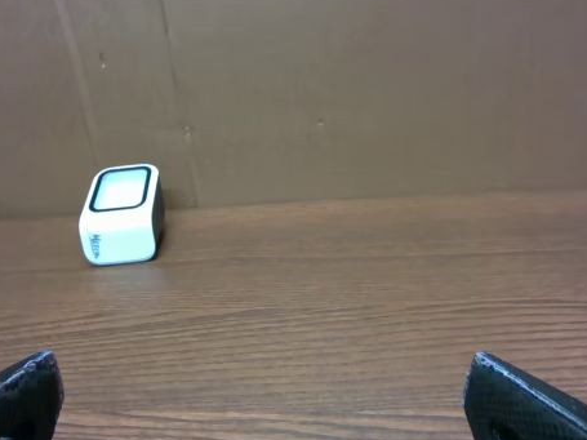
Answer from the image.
* **estimated depth of the white scanner @ <124, 214>:** 0.483 m
* **distance from the white scanner @ <124, 214> to point <234, 316>:** 0.194 m
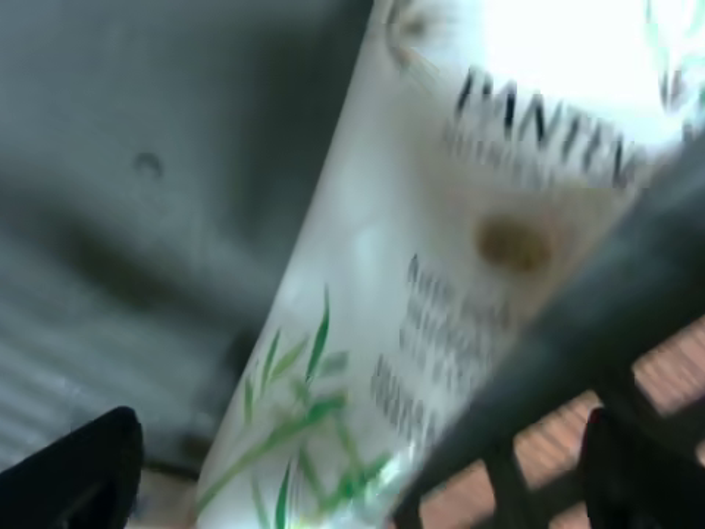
* **estimated depth of point <243, 90>:** 0.102 m
* **distance from point <106, 224> to point <219, 85>:** 0.048 m
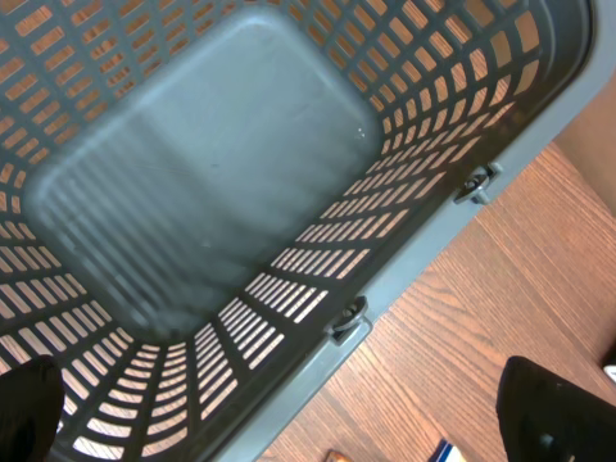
* **estimated depth of point <137, 227>:** 0.423 m
* **distance from point <406, 286> to the grey basket @ <245, 193>:** 0.278 m
